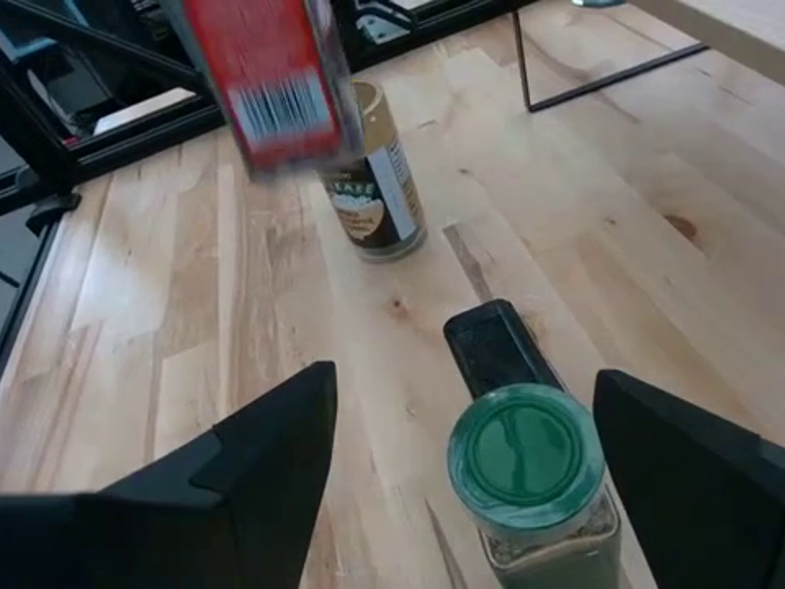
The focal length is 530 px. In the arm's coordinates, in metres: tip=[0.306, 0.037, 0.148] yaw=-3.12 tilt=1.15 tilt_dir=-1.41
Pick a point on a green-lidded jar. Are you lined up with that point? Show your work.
Green-lidded jar: pixel (527, 463)
Spot straight below the gripper: (514, 492)
Error right in the picture: about 0.005 m
Error up in the picture: about 0.008 m
Picture right, in the arm's axes = (cos(yaw), sin(yaw)) = (cos(-3.12), sin(-3.12)) = (-1.000, -0.022)
Picture up, in the arm's axes = (-sin(yaw), cos(yaw)) = (0.022, -1.000)
Move = error right * picture right + error up * picture up = 0.005 * (-1.000, -0.022) + 0.008 * (0.022, -1.000) = (-0.005, -0.008) m
Target = tip + move = (0.306, 0.037) + (-0.005, -0.008) = (0.301, 0.029) m
Length of the move = sqrt((-0.005)^2 + (-0.008)^2) = 0.009 m
Lined up (within 0.02 m)? 0.009 < 0.02, so yes
